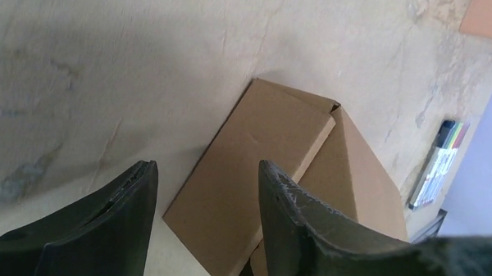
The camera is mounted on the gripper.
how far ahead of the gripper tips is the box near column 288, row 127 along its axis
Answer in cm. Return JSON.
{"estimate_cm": 2.5}
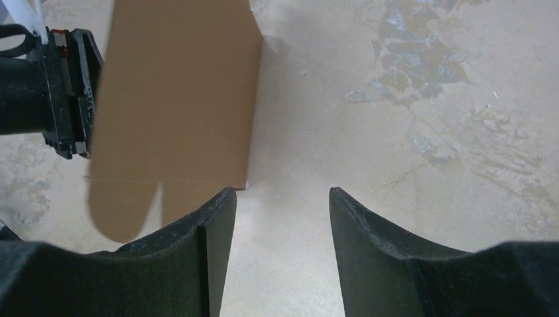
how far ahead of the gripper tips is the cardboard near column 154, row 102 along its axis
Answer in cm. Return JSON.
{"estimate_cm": 5.4}
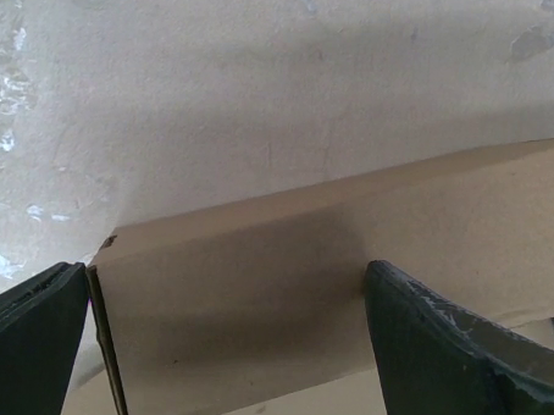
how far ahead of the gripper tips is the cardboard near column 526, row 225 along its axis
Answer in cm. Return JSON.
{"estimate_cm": 1.7}
